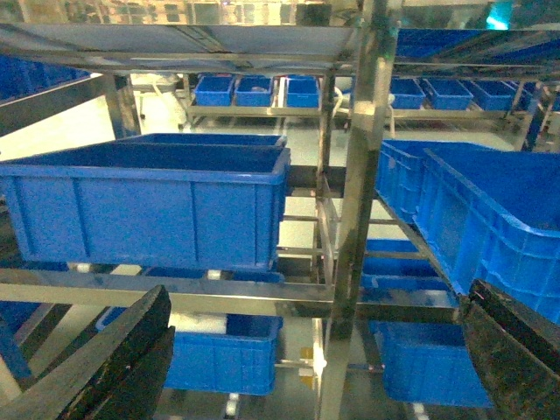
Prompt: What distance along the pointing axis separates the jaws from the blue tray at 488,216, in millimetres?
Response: 318 millimetres.

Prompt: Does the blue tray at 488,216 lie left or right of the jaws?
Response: Right.

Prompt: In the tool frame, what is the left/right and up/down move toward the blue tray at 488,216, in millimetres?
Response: 256 millimetres right, 162 millimetres down.

